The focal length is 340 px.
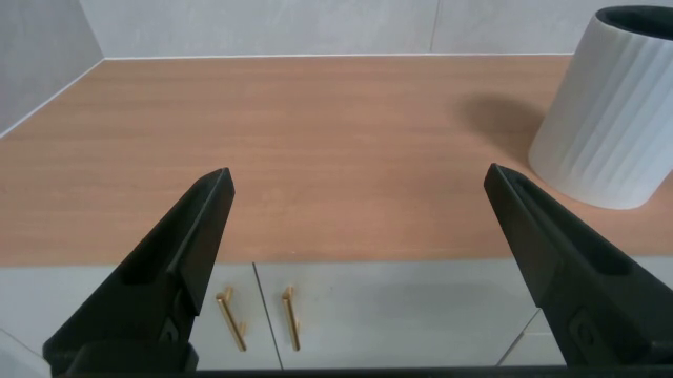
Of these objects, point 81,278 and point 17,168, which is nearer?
point 81,278

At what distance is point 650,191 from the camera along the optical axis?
16.20 inches

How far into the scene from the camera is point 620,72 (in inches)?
13.60

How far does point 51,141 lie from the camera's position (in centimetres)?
51.9

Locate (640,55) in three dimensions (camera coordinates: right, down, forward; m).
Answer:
(0.294, -0.134, 0.328)

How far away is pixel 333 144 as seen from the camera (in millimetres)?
519

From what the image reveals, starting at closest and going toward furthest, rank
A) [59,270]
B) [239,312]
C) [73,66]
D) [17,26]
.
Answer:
[59,270]
[239,312]
[17,26]
[73,66]

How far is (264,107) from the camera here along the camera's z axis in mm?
609

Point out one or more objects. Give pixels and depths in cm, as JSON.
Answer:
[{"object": "holder", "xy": [616, 116], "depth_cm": 36.4}]

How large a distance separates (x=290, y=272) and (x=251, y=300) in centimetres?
8.3

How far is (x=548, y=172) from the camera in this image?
45.0 centimetres

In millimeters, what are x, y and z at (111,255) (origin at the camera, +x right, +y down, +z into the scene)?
(-231, 64, 360)

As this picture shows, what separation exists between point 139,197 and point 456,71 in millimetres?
663

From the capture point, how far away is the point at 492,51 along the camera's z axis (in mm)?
823

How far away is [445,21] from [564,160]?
0.490 metres

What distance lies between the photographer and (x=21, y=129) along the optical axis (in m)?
0.544

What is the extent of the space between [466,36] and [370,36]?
223 mm

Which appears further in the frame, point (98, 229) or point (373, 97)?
point (373, 97)
